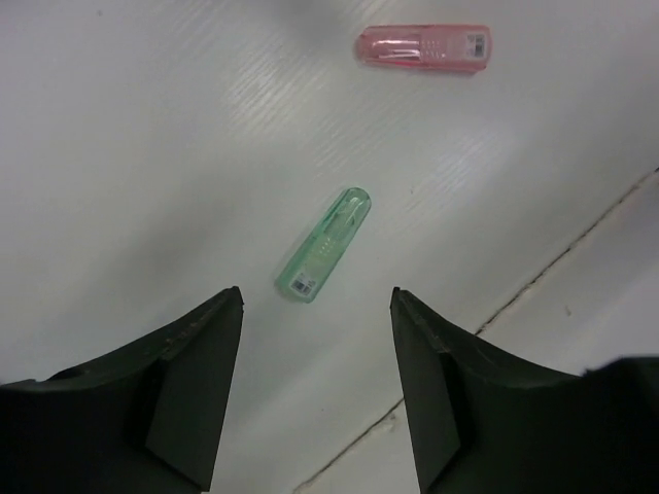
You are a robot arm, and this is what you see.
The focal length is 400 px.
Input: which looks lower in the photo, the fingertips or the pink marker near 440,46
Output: The fingertips
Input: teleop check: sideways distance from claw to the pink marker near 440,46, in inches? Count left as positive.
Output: -2.9
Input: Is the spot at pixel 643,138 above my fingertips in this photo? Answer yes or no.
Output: Yes
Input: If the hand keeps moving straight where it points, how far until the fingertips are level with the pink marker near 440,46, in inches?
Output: 6.7
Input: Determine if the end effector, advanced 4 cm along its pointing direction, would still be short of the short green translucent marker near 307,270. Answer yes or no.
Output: Yes
